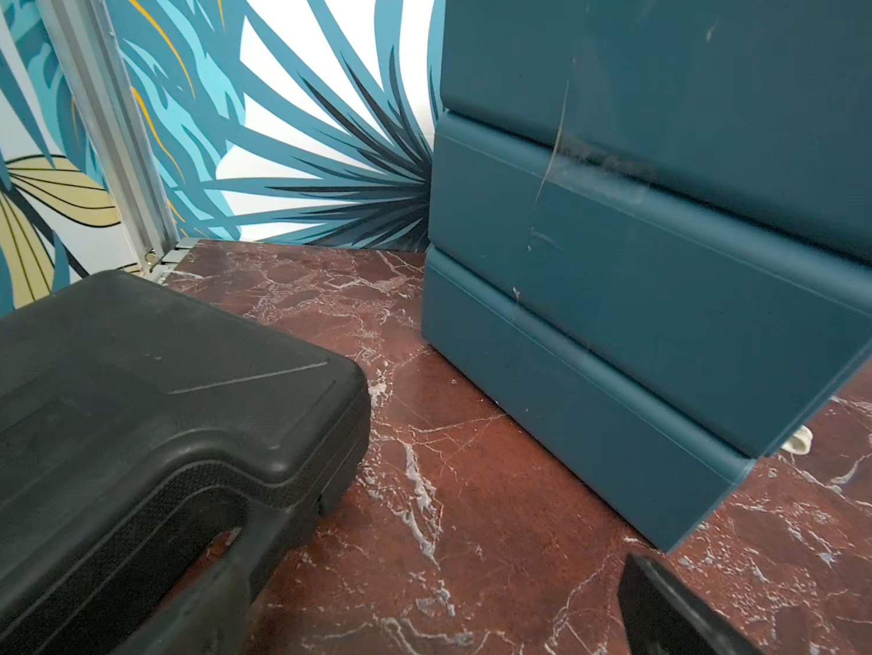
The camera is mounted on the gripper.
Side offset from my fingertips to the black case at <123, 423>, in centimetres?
left: 12.3 cm

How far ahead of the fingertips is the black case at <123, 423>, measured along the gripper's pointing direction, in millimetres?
65 mm

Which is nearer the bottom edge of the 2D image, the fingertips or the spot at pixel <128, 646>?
the spot at pixel <128, 646>

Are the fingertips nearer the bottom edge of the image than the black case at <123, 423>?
yes

